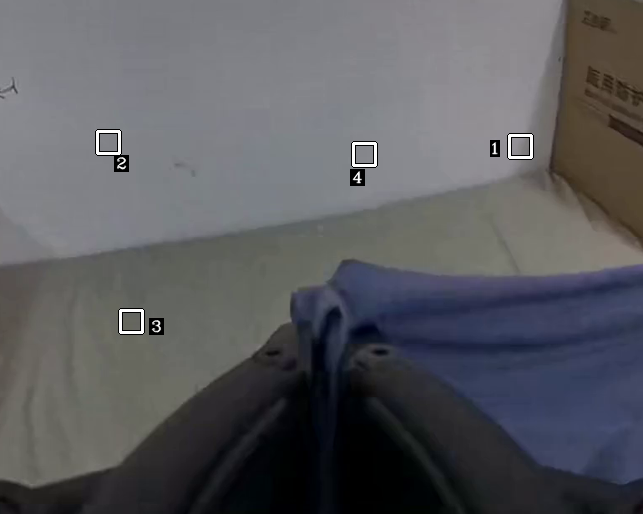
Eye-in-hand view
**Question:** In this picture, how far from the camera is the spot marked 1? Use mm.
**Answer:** around 1130 mm

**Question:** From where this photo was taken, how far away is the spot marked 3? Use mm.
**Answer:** around 830 mm

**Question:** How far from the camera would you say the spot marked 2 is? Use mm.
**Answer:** around 870 mm

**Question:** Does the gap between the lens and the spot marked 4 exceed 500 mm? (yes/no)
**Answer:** yes

